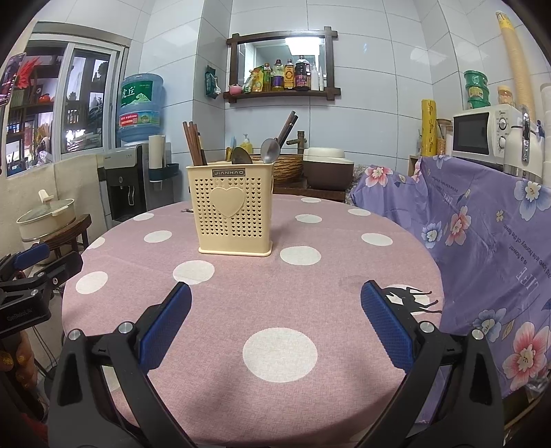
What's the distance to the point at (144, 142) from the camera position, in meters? about 0.857 m
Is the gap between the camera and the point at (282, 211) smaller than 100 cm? yes
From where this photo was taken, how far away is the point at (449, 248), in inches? about 23.5 in
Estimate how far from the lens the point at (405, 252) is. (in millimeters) about 360 mm
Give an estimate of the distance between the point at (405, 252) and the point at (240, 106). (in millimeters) about 1371 mm
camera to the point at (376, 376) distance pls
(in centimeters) about 13.8 cm
